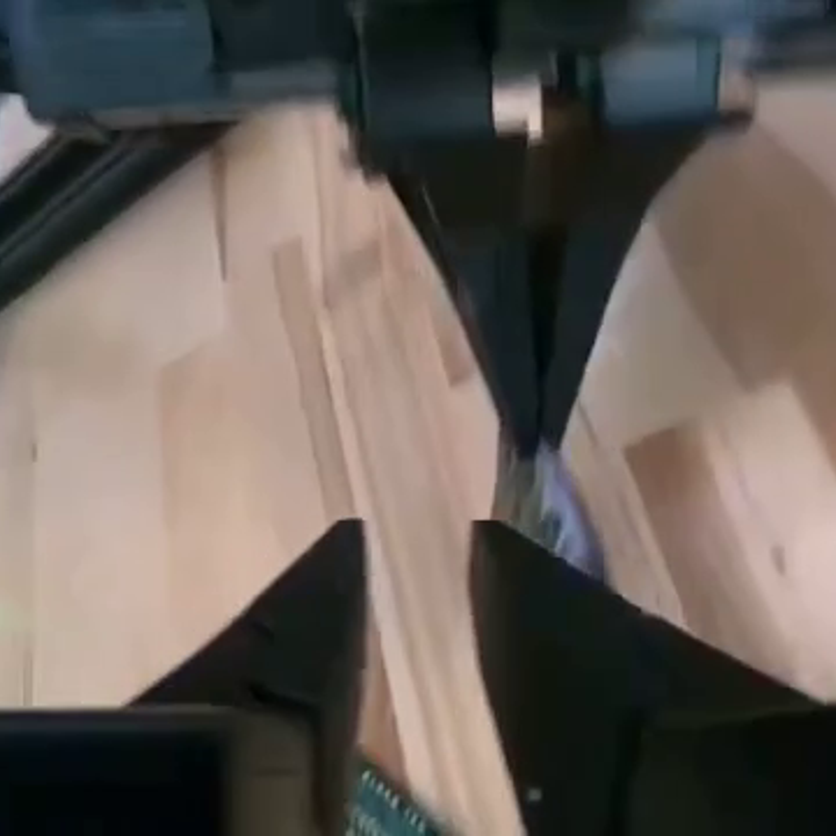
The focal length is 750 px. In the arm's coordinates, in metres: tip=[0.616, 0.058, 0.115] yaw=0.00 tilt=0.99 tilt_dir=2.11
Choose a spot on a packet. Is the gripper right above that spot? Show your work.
Packet: pixel (542, 498)
Spot straight below the gripper: (663, 641)
Error right in the picture ≈ -0.009 m
Error up in the picture ≈ 0.027 m
Picture right, in the arm's axes = (cos(yaw), sin(yaw)) = (cos(0.00), sin(0.00)) = (1.000, 0.000)
Picture up, in the arm's axes = (-sin(yaw), cos(yaw)) = (0.000, 1.000)
Move = error right * picture right + error up * picture up = -0.009 * (1.000, 0.000) + 0.027 * (0.000, 1.000) = (-0.009, 0.027) m
Target = tip + move = (0.616, 0.058) + (-0.009, 0.027) = (0.607, 0.085) m
Distance to move = sqrt((-0.009)^2 + 0.027^2) = 0.028 m
Lined up (within 0.02 m)? 0.028 >= 0.02, so no
